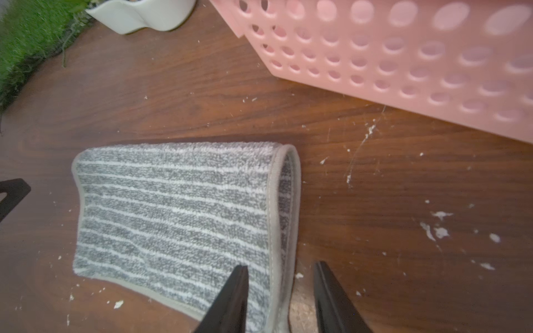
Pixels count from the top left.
### If rows were numbered upward starting from the bottom edge, which of the dishcloth at pixel 187,211 or the white succulent planter at pixel 125,15 would be in a lower-numbered row?
the dishcloth

### Ranking the objects by how close they appear to the image's bottom edge, closest first, does the white succulent planter at pixel 125,15 rank above the dishcloth at pixel 187,211?
no

### Which image half, right or left, should the arm drop a lid in so it is on the other side from the white succulent planter at pixel 125,15?
right

